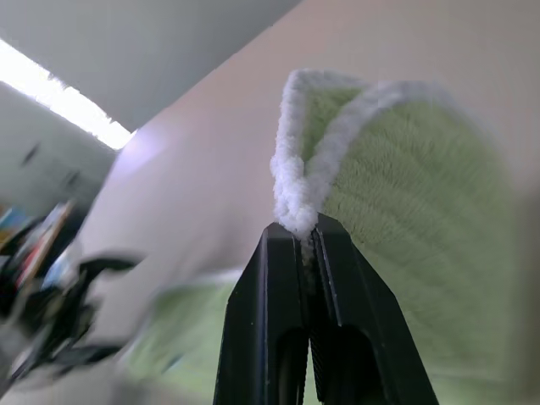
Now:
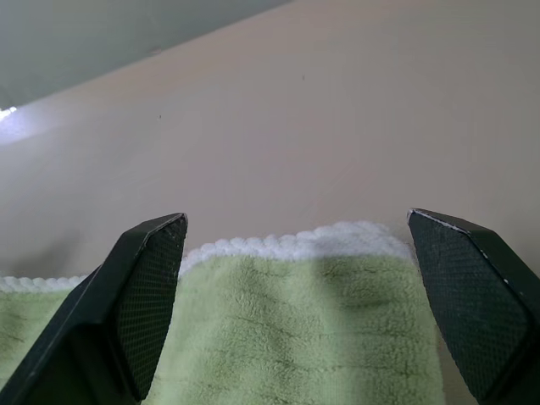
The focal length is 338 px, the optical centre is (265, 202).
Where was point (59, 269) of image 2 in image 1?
[205, 283]
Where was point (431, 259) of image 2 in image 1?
on the gripper
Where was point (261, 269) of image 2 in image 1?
hidden
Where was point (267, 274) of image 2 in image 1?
hidden
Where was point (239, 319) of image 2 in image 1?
hidden
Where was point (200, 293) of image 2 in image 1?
hidden
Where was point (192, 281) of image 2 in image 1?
hidden
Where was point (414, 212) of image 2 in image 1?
on the gripper
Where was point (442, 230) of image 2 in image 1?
on the gripper
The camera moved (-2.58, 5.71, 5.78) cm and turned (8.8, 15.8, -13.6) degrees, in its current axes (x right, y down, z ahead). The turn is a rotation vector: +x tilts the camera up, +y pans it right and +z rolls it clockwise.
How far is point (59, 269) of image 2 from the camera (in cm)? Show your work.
Match in image 1: (205, 283)
Lens distortion: small
With the camera's turn undone = (205, 283) rotated by (-8.8, -15.8, 13.6) degrees = (68, 321)
Disparity in y = 321 − 269 = 52 px
Pixels from centre = 321 − 202 = 119 px
Depth = (focal length × move down − pixels from centre × move ahead) ÷ disparity = (338 × 5.71 − 119 × 5.78) ÷ 52 = (1929.98 − 687.82) ÷ 52 = 1242.16 ÷ 52 = 23.9 cm
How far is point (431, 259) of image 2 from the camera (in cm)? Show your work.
Match in image 1: it moves with the camera, so can't triangulate
Estimated depth ≈ 8.7 cm
